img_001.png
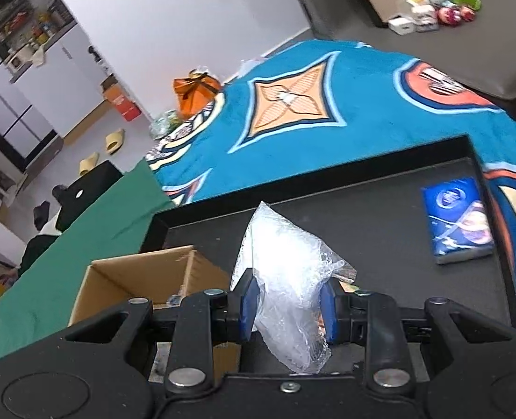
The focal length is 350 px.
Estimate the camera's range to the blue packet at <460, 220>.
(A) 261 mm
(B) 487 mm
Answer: (A) 261 mm
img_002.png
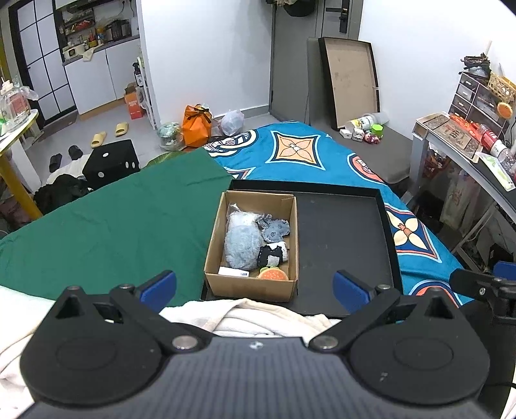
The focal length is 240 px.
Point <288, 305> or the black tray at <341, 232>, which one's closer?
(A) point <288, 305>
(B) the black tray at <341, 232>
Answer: (A) point <288, 305>
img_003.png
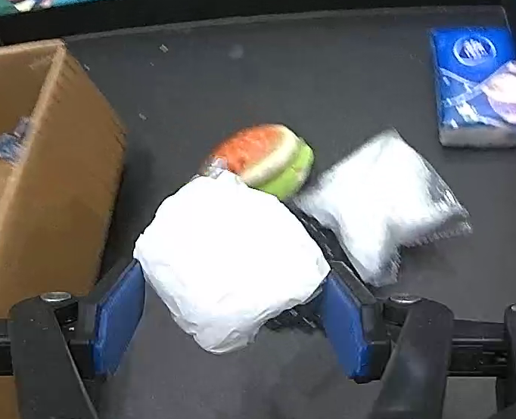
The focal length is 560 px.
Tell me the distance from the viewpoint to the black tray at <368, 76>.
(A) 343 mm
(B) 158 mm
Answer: (A) 343 mm
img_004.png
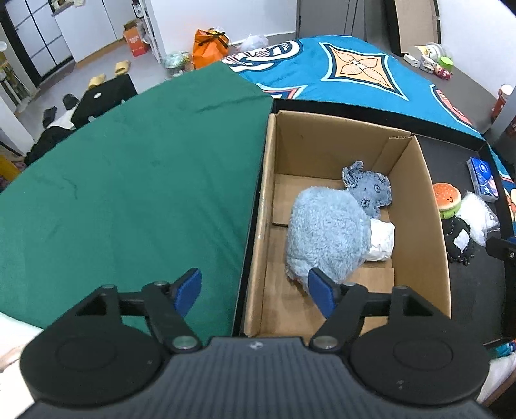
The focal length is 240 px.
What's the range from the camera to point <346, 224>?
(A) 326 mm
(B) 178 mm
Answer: (B) 178 mm
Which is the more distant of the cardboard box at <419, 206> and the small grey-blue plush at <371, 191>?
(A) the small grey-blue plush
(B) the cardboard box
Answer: (A) the small grey-blue plush
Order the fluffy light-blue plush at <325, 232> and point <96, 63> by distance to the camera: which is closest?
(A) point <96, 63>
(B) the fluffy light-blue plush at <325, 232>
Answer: (B) the fluffy light-blue plush at <325, 232>
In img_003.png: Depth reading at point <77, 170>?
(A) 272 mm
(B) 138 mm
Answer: (A) 272 mm
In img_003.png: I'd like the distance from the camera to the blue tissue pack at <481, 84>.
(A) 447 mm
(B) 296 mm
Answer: (B) 296 mm
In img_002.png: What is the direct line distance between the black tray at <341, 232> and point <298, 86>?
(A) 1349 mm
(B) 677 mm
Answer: (A) 1349 mm
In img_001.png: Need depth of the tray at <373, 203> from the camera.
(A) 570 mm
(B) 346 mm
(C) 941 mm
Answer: (B) 346 mm
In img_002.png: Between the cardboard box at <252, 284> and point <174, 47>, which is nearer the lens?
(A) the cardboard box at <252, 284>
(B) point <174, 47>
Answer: (A) the cardboard box at <252, 284>
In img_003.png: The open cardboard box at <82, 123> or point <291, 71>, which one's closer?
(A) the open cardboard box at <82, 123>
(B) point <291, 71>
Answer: (A) the open cardboard box at <82, 123>
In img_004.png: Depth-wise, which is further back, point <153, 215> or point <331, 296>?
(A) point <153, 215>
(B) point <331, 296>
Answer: (A) point <153, 215>
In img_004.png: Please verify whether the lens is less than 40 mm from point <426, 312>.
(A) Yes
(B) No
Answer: (B) No
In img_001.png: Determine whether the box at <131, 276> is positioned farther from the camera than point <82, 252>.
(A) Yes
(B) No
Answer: (B) No
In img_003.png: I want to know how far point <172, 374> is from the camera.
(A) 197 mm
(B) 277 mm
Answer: (B) 277 mm
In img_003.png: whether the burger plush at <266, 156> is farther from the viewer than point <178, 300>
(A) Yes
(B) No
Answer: (A) Yes
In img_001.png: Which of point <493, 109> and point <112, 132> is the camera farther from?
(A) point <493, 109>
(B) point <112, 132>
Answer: (B) point <112, 132>
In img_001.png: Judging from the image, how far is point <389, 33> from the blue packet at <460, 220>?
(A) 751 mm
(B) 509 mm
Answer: (B) 509 mm
